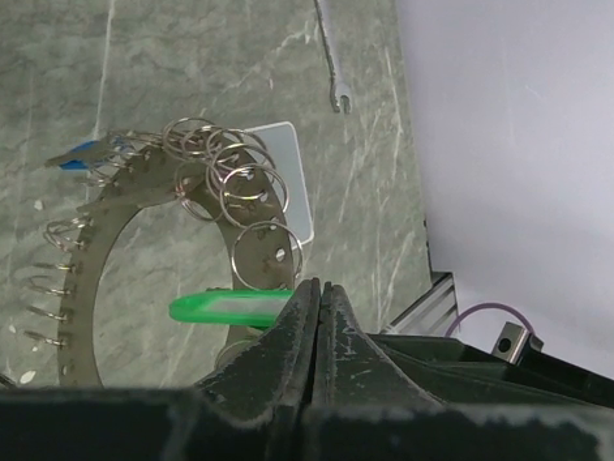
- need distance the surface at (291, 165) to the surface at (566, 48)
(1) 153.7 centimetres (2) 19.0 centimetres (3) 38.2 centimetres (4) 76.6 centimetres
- 3
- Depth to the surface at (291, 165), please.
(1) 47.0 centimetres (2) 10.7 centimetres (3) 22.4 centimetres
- 1
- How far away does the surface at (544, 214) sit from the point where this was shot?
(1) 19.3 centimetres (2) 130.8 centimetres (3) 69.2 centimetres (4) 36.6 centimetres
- 3
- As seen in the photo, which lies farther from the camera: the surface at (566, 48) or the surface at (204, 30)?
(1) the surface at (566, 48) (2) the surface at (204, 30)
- 1
